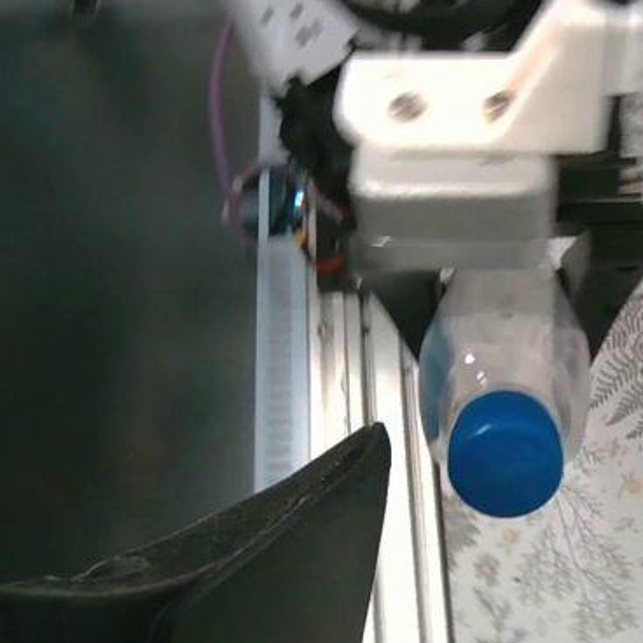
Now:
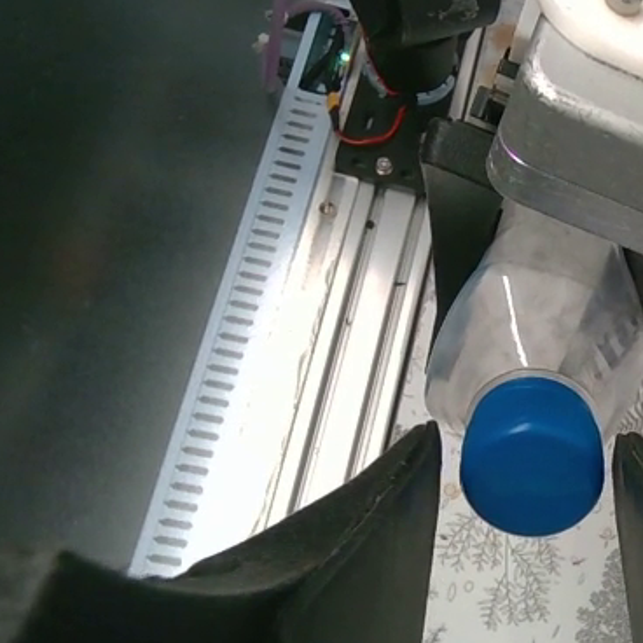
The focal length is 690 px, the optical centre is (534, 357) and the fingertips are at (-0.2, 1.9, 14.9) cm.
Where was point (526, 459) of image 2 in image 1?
[493, 452]
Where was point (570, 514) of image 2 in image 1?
[544, 486]
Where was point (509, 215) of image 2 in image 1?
[442, 281]
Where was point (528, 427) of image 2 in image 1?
[488, 427]
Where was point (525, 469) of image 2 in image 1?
[494, 460]
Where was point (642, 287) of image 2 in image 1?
[571, 294]
